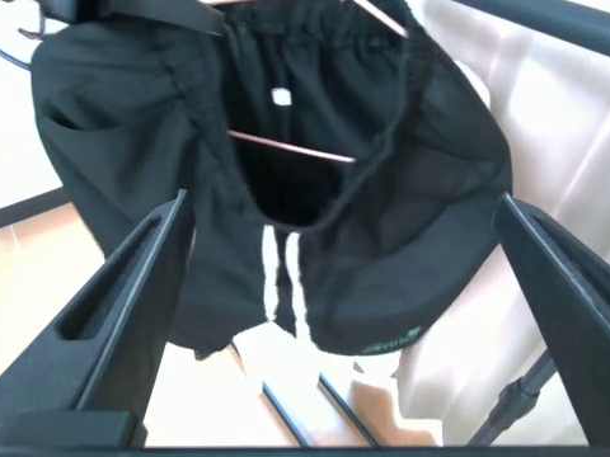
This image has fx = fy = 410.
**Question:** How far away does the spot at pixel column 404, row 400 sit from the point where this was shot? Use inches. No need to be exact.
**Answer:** 48 inches

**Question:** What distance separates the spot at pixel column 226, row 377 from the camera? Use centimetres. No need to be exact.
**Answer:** 134 centimetres

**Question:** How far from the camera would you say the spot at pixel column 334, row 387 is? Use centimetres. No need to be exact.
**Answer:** 131 centimetres

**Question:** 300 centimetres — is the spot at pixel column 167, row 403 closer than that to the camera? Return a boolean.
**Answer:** true

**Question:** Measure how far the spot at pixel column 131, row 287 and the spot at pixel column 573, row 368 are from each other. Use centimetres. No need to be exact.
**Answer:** 12 centimetres

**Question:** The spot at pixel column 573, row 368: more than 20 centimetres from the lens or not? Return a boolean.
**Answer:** false

